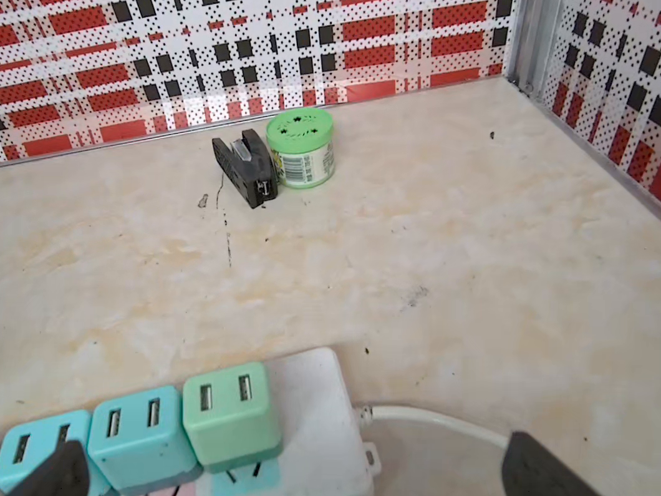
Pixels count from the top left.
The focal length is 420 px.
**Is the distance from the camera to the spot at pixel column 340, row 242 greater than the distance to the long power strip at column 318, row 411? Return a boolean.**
True

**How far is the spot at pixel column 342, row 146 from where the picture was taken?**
The distance between the lens and the spot at pixel column 342, row 146 is 18.5 inches.

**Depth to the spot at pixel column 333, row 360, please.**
The spot at pixel column 333, row 360 has a depth from the camera of 9.9 inches.

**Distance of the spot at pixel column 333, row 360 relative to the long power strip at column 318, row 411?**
Taking depth into account, the long power strip at column 318, row 411 and the spot at pixel column 333, row 360 are 1.2 inches apart.

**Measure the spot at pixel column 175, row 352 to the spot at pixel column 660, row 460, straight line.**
Between the spot at pixel column 175, row 352 and the spot at pixel column 660, row 460, the distance is 11.3 inches.

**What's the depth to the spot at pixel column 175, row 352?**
From the lens, the spot at pixel column 175, row 352 is about 11.8 inches away.

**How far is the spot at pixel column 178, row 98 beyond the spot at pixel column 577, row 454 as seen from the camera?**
The depth gap between the spot at pixel column 577, row 454 and the farther spot at pixel column 178, row 98 is 13.0 inches.

